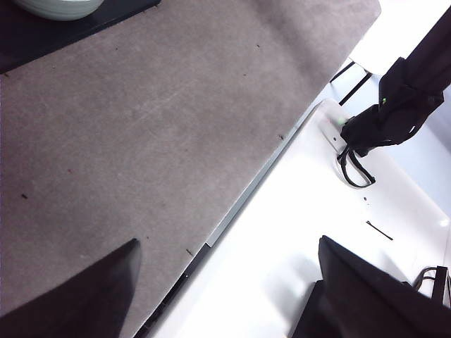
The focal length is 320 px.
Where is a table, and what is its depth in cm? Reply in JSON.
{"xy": [141, 155], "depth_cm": 34.2}
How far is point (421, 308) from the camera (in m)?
0.073
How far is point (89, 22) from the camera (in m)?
0.364
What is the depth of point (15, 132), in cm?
29.0
